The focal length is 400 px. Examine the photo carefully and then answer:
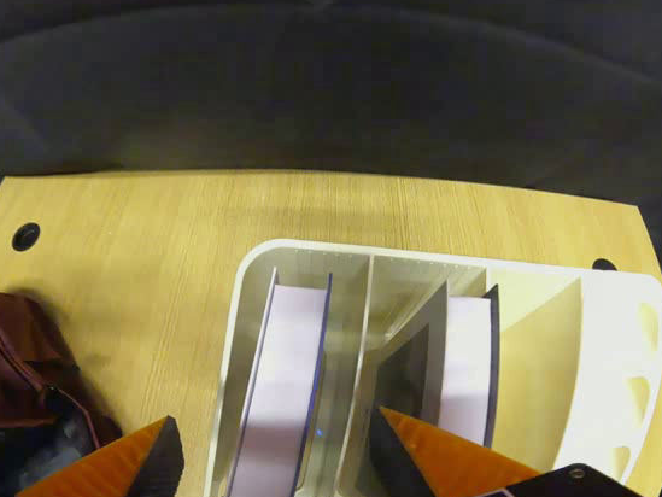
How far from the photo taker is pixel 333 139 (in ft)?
1.25

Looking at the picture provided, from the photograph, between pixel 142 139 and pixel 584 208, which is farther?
pixel 584 208

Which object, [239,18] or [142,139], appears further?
[142,139]

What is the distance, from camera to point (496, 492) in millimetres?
75

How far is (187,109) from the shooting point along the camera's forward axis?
0.33 metres

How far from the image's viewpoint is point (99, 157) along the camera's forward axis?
16.34 inches

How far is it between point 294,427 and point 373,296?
0.17 meters

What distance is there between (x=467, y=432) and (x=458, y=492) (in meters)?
0.08

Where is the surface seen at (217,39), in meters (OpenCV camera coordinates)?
(-0.075, -0.176, 0.237)

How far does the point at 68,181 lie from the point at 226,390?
0.47 metres

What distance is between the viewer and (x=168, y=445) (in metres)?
0.12

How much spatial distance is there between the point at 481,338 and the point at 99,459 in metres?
0.18

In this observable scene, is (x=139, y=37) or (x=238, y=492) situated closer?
(x=238, y=492)

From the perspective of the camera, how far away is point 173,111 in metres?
0.33

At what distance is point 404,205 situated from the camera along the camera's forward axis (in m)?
0.49

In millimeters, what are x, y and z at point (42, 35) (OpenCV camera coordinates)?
(-218, -201, 199)

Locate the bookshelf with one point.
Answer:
[630, 341]

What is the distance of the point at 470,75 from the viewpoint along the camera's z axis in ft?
0.86

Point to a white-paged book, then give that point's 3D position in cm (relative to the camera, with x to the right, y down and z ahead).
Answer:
[274, 390], at (-2.3, 7.1, 15.9)
